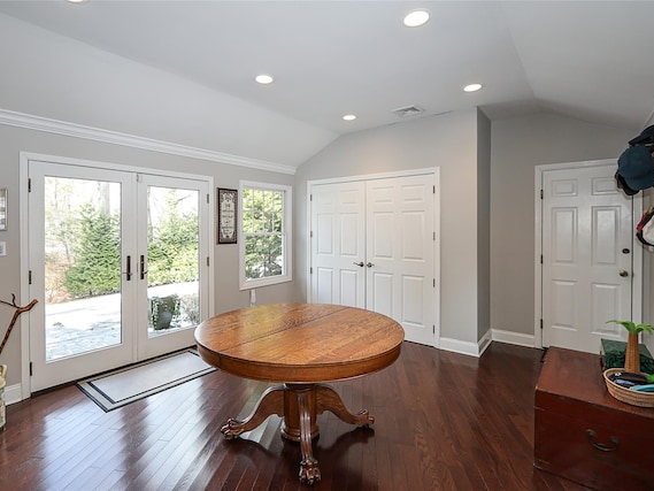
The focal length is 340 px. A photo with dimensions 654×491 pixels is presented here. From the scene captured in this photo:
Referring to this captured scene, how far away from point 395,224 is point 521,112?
1.83 meters

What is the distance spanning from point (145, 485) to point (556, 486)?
7.31 feet

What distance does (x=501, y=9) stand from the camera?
6.56 ft

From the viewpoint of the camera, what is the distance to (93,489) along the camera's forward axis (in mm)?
1779

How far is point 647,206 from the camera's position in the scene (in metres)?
3.40

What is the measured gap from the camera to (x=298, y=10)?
198 cm

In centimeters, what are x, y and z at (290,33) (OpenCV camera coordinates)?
(-24, -137, 222)

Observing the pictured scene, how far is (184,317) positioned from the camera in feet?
13.0

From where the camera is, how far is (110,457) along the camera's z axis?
2.04 metres

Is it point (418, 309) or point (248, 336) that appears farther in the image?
point (418, 309)

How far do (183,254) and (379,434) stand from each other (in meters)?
2.81

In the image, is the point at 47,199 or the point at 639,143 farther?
the point at 47,199

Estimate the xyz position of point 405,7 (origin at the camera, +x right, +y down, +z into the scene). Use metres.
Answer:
(0.44, -1.35, 1.97)

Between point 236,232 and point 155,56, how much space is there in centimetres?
234

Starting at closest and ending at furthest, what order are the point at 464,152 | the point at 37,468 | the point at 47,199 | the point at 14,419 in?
1. the point at 37,468
2. the point at 14,419
3. the point at 47,199
4. the point at 464,152

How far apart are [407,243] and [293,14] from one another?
285cm

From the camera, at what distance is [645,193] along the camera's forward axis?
344 cm

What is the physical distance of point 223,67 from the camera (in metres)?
2.70

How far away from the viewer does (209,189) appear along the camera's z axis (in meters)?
4.13

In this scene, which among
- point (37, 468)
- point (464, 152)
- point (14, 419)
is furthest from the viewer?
point (464, 152)

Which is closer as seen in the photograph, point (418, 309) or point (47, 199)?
point (47, 199)

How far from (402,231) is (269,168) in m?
2.07

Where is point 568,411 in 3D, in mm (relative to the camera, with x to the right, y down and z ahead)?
(1333, 917, 1963)
